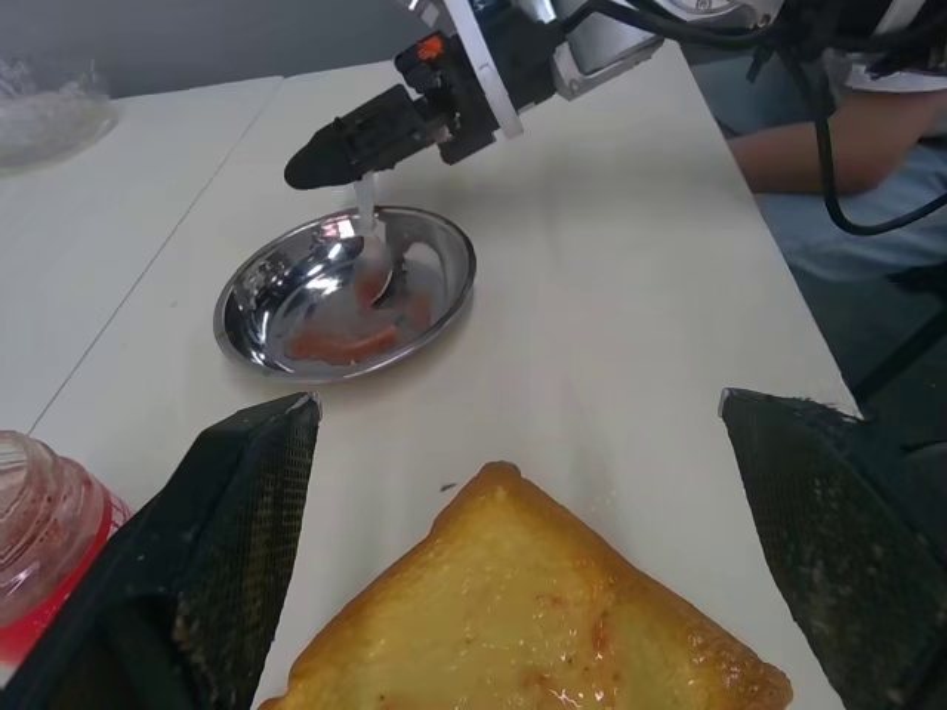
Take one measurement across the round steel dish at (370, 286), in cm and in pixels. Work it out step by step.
True size ≈ 13.5 cm
Edges: (217, 338), (472, 252)
Size in the image = √((472 − 217)² + (338 − 252)²) = 269 px
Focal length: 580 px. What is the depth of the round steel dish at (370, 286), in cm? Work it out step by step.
Depth = focal length × true size ÷ size in the image = 580 × 13.5 ÷ 269 = 29.1 cm
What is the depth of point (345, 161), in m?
0.280
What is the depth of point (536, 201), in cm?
36.7
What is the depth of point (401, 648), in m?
0.171
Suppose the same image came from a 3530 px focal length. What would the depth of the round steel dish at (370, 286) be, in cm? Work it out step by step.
Depth = focal length × true size ÷ size in the image = 3530 × 13.5 ÷ 269 = 177.2 cm
